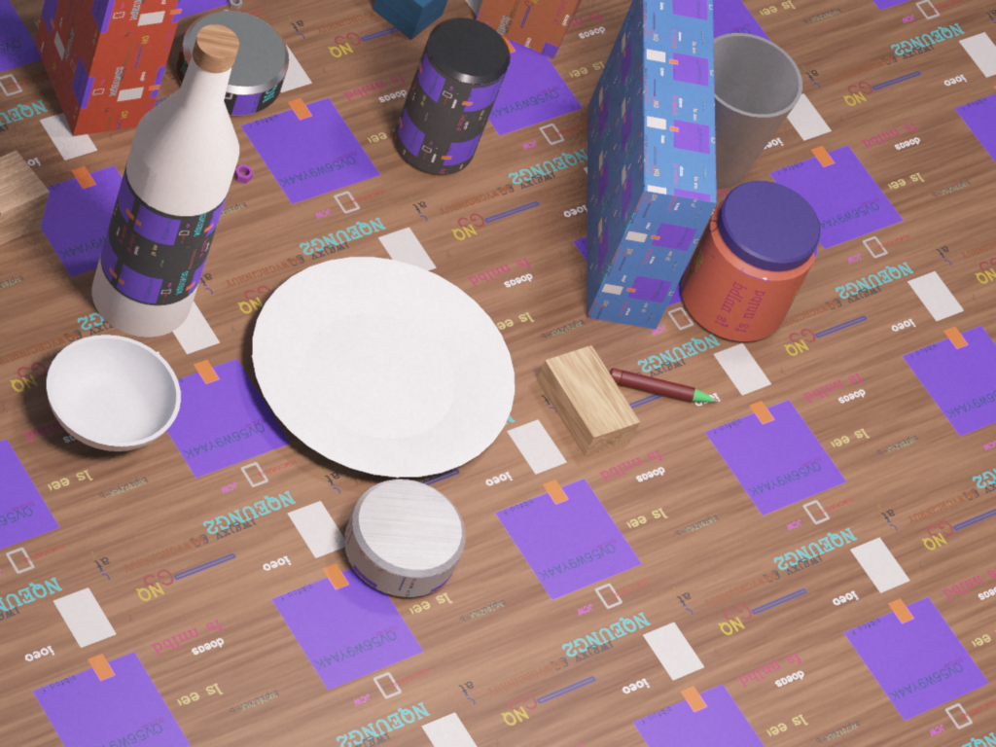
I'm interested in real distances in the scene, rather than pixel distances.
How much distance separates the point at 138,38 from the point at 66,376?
0.270 m

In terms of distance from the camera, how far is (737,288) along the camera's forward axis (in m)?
3.052

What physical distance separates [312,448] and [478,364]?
0.155m

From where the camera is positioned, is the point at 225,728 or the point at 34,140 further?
the point at 34,140

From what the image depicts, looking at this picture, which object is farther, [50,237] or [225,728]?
[50,237]

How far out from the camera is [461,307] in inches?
119.64

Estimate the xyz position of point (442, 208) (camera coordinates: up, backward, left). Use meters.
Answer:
(0.130, -3.112, 0.044)

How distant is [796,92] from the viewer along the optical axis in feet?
10.284

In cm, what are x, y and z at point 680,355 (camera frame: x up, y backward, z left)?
(1.4, -308.6, -14.2)

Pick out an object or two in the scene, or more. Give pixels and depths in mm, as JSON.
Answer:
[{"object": "bottle", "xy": [170, 197], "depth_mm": 2834}, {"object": "box", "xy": [650, 160], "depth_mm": 2974}]

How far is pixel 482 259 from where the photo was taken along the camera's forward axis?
3092 mm

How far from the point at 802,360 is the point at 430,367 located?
0.308 meters

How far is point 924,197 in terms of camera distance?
10.651 feet

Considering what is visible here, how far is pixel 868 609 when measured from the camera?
2988 millimetres

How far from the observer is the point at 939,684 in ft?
9.724

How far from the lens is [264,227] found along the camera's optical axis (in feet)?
10.028

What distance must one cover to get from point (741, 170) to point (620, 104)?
0.142 meters
